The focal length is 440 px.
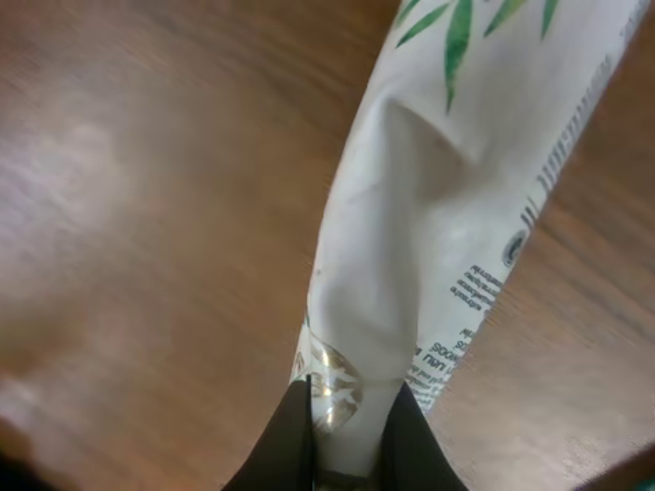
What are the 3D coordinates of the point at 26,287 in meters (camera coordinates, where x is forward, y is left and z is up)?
(0.249, 0.167, -0.023)

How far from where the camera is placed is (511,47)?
12.7 centimetres

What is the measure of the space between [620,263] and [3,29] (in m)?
0.273

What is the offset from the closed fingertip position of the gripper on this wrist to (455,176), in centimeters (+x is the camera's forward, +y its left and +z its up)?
(3.3, -3.4, 5.5)

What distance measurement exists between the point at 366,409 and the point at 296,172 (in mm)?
122

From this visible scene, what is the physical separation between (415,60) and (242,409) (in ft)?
0.623

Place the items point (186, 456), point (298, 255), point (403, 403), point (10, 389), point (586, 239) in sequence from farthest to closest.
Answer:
point (10, 389), point (186, 456), point (298, 255), point (586, 239), point (403, 403)

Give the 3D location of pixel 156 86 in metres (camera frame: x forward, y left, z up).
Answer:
(0.186, 0.071, 0.067)

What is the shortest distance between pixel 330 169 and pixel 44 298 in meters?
0.183

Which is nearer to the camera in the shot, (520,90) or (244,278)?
(520,90)

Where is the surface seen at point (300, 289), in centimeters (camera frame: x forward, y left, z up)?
(19.9, 1.2, -2.0)

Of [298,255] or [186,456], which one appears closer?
[298,255]

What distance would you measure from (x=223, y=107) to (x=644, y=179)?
6.21 inches

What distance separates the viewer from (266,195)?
0.617 ft

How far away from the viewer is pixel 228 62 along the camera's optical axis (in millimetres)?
174

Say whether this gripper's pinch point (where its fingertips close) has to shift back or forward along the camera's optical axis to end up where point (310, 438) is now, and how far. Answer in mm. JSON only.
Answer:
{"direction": "back", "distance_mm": 28}

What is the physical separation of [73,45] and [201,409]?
0.187m

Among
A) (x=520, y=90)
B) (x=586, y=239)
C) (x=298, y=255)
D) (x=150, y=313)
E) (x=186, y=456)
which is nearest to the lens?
(x=520, y=90)

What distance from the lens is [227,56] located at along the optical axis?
0.569 ft

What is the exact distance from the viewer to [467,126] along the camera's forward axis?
0.414 ft

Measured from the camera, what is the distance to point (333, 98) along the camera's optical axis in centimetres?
16.7

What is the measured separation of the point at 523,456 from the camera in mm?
195

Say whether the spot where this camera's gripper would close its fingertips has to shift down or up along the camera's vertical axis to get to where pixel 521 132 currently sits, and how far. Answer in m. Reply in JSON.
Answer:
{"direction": "up", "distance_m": 0.069}

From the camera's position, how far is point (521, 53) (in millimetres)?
128

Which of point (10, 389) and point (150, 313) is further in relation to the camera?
point (10, 389)

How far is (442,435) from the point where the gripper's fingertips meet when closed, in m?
0.131

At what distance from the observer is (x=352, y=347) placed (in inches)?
3.18
